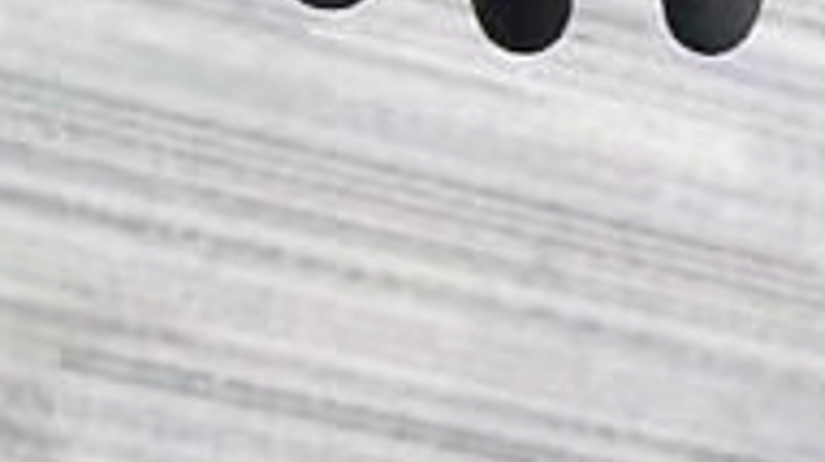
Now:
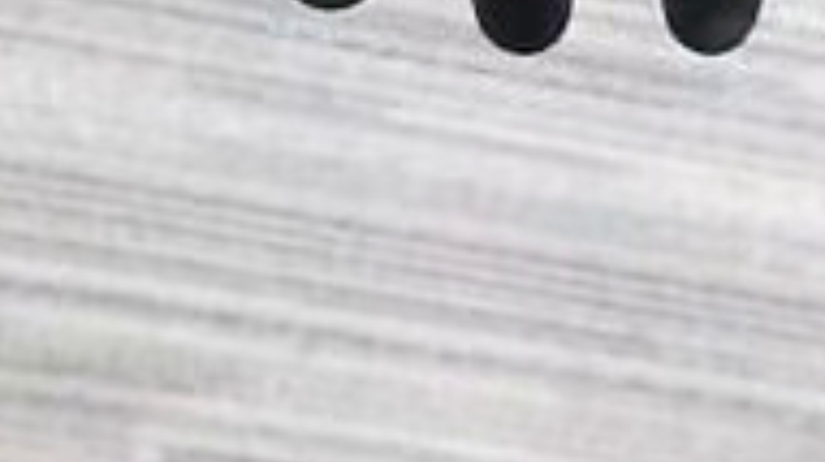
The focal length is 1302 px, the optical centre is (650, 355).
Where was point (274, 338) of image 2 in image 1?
[180, 245]
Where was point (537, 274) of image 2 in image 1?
[449, 198]
